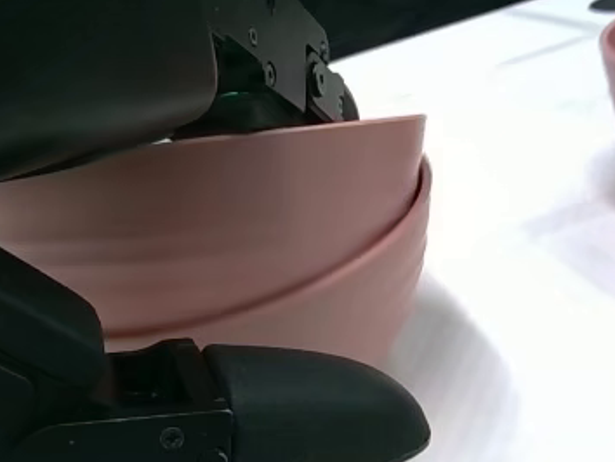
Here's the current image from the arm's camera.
If I'm looking through this camera, how far away is the spot at pixel (435,358), in inches? Number only.
8.2

Now find how far the spot at pixel (443,99) is from the spot at pixel (65,52). Report lengths in inches. Number only.
14.4

Estimate the distance between the camera and the spot at pixel (443,99). Report lengths in inches. Number only.
16.3

Let me know the depth of the spot at pixel (313,278). Report lengths in inches. Number only.
5.4

closest to cam between the spot at pixel (238,334) and the spot at pixel (589,230)?
spot at pixel (238,334)

distance camera the spot at pixel (153,292)
Report lengths in inches. Number only.
4.9

Could you estimate how far the spot at pixel (65,52) is from the camera, in inches? Number only.
2.7

